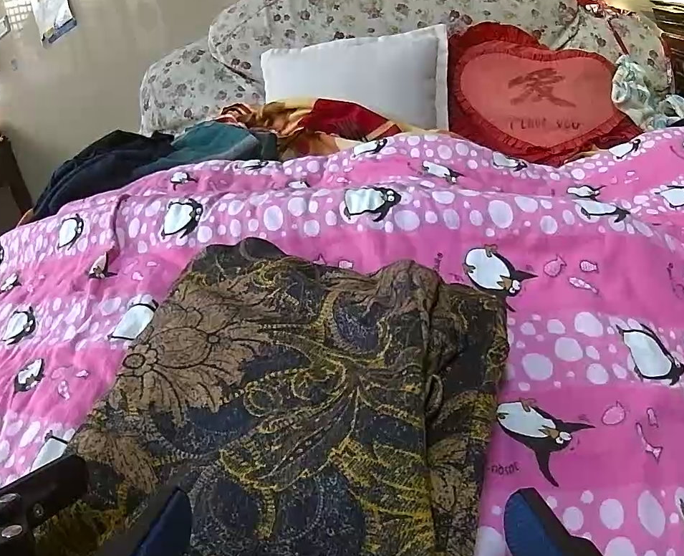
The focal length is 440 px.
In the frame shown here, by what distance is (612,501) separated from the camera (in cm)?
15.1

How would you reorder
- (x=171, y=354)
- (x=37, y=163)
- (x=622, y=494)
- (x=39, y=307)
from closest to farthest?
1. (x=622, y=494)
2. (x=171, y=354)
3. (x=39, y=307)
4. (x=37, y=163)

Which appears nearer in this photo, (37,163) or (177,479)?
(177,479)

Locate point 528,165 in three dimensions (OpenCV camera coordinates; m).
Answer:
(0.249, -0.163, 0.550)

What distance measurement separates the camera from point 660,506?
0.143 meters

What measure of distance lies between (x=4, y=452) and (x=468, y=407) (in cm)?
30.0

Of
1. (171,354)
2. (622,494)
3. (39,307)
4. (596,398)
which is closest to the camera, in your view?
(622,494)

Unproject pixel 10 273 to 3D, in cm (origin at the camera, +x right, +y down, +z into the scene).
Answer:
(-44.2, -3.2, 47.0)

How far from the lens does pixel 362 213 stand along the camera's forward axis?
34.5cm

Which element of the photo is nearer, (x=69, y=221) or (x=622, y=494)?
(x=622, y=494)

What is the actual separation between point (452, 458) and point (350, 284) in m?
0.128

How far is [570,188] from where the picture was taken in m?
0.511

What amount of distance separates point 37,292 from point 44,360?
0.486ft

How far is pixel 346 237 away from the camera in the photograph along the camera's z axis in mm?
347

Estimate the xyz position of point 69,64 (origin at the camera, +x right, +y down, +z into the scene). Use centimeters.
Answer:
(-100.5, -87.1, 129.9)

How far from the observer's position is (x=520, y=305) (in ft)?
0.924

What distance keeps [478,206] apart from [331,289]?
0.143 meters

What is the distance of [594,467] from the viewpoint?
16.8 cm

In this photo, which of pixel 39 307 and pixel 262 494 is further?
pixel 39 307

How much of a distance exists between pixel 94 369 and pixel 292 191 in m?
0.227

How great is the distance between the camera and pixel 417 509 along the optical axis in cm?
13.3

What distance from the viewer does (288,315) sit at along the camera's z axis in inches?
10.21

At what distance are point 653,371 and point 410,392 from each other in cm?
17.4
